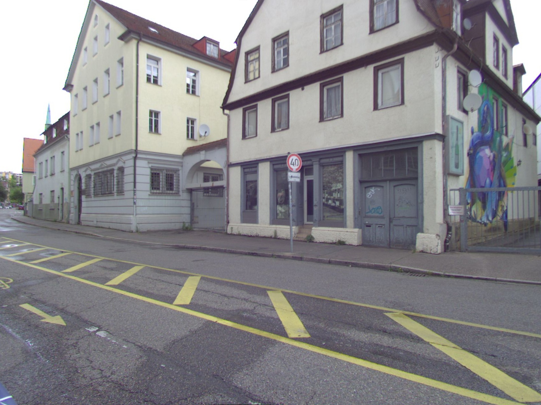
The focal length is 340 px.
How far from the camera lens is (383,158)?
14490 mm

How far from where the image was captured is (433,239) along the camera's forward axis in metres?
10.8

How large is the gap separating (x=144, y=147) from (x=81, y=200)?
9327mm

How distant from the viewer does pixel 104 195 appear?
2119cm

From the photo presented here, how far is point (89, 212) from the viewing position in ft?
76.2

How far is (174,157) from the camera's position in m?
20.3

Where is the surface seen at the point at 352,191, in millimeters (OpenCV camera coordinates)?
(3013, -392, 12850)

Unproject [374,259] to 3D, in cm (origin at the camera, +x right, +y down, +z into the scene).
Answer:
(293, 156, 985)

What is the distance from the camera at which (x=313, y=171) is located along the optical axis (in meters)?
14.1

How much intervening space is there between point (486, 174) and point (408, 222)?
207 inches

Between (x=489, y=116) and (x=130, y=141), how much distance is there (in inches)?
685

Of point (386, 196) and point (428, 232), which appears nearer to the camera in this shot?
point (428, 232)

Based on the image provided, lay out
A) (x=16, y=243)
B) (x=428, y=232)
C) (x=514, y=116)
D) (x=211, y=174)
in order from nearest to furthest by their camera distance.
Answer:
(x=428, y=232), (x=16, y=243), (x=514, y=116), (x=211, y=174)

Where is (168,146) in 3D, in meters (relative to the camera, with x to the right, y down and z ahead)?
(-6.15, -3.27, 19.89)

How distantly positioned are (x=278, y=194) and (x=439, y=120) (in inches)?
277

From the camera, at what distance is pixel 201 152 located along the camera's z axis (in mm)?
19238

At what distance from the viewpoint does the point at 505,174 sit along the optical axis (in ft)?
54.2

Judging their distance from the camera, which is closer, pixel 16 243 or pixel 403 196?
pixel 403 196

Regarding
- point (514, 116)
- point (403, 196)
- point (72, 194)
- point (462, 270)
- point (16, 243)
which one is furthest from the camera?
point (72, 194)

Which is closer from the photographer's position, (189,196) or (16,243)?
(16,243)

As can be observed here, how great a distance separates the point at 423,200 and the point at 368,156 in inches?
114

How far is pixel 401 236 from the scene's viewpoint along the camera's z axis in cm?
1183

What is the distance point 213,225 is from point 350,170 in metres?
12.0
